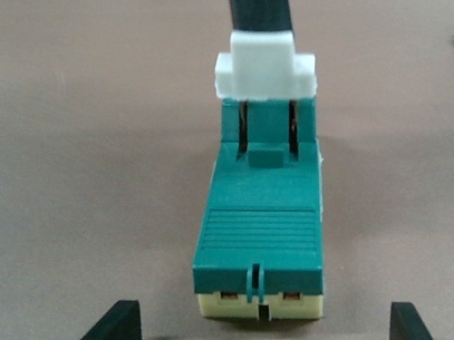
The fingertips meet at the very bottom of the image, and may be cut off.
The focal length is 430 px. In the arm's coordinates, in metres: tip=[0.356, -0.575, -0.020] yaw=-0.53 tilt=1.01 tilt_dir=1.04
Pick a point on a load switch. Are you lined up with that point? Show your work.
Load switch: pixel (260, 229)
Where the gripper would land if lowered straight down: (264, 328)
Gap right in the picture ≈ 0.000 m
Gap up in the picture ≈ 0.015 m
Picture right, in the arm's axes = (cos(yaw), sin(yaw)) = (cos(-0.53), sin(-0.53)) = (0.863, -0.506)
Picture up, in the arm's axes = (-sin(yaw), cos(yaw)) = (0.506, 0.863)
Move = gap right × picture right + gap up × picture up = 0.000 × (0.863, -0.506) + 0.015 × (0.506, 0.863) = (0.008, 0.013) m
Goal = tip + move = (0.356, -0.575) + (0.008, 0.013) = (0.364, -0.562) m
Distance to move = √(0.008² + 0.013²) = 0.015 m
Lined up (within 0.02 m)? 0.015 < 0.02, so yes
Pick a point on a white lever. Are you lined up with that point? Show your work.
White lever: pixel (267, 71)
Where the gripper would land if lowered straight down: (264, 328)
Gap right in the picture ≈ 0.002 m
Gap up in the picture ≈ 0.062 m
Picture right, in the arm's axes = (cos(yaw), sin(yaw)) = (cos(-0.53), sin(-0.53)) = (0.863, -0.506)
Picture up, in the arm's axes = (-sin(yaw), cos(yaw)) = (0.506, 0.863)
Move = gap right × picture right + gap up × picture up = 0.002 × (0.863, -0.506) + 0.062 × (0.506, 0.863) = (0.033, 0.052) m
Goal = tip + move = (0.356, -0.575) + (0.033, 0.052) = (0.389, -0.523) m
Distance to move = √(0.033² + 0.052²) = 0.062 m
Lined up (within 0.02 m)? 0.062 ≥ 0.02, so no
